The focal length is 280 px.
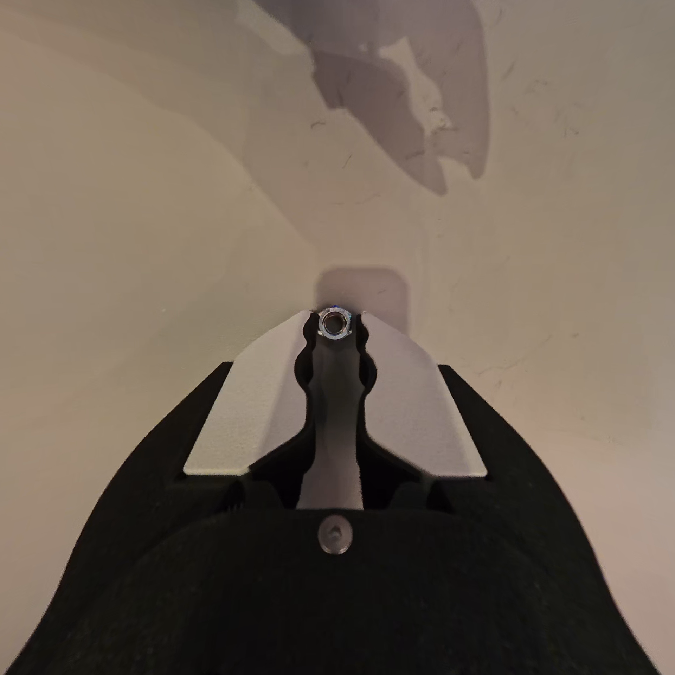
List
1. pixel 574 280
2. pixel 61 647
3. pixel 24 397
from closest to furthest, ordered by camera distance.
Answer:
pixel 61 647, pixel 24 397, pixel 574 280

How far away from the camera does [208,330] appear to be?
14.3 centimetres

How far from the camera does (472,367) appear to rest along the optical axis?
15.0 centimetres

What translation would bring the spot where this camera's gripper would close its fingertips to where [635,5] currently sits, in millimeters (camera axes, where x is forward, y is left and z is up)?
(30, -183, 193)

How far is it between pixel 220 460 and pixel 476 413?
0.066m

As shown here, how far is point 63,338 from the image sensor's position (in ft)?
0.452

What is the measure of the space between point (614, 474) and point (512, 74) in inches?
9.06

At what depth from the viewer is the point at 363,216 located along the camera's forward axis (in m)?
0.153

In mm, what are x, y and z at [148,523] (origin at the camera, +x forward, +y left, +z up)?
(53, 35, -35)

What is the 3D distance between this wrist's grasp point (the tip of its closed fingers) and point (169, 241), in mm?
94

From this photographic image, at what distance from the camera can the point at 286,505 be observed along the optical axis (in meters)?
0.138

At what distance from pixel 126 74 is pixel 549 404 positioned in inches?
11.21

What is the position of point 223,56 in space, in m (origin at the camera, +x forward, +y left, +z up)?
(0.154, 0.062, 0.153)

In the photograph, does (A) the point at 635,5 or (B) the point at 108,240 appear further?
(A) the point at 635,5

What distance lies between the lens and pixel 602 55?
16.9cm

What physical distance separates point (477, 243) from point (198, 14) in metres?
0.198

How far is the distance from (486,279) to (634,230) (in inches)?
3.70

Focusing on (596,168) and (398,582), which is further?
(596,168)

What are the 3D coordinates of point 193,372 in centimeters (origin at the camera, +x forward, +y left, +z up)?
(14.1, 7.1, -1.7)

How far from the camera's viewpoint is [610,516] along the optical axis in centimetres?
14.8

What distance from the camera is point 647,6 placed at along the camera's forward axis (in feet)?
0.570

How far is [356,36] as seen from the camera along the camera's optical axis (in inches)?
6.31

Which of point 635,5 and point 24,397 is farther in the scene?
point 635,5

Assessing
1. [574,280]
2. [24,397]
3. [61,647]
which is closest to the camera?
[61,647]

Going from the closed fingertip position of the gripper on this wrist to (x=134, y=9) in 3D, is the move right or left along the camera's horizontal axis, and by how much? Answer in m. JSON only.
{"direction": "left", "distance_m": 0.109}

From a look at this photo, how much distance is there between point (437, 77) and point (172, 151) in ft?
0.501

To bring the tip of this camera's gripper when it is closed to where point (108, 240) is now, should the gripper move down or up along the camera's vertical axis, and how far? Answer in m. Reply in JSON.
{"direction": "up", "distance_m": 0.039}
